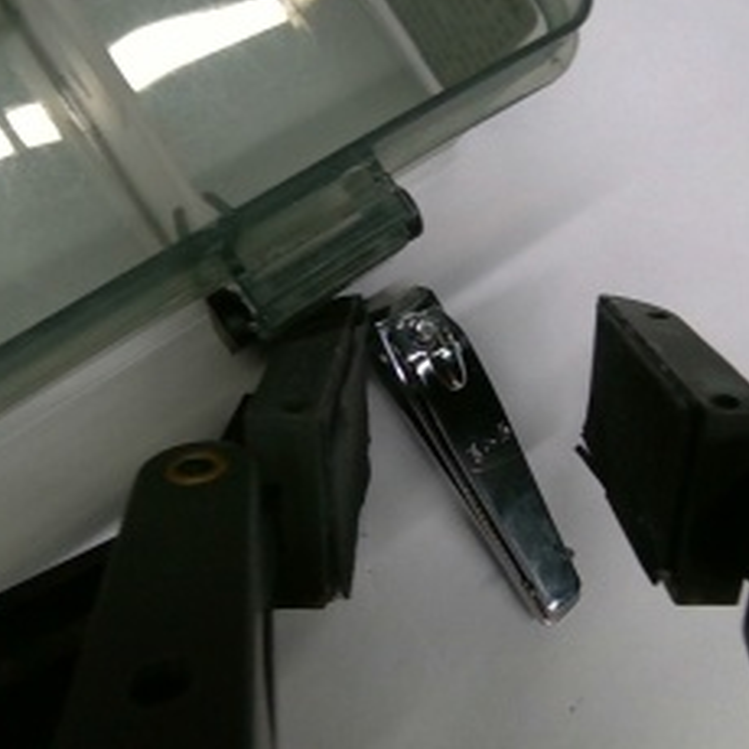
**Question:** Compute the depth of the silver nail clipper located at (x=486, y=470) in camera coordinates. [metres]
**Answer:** About 0.109 metres

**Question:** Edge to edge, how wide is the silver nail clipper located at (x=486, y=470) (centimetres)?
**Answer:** About 1.2 centimetres

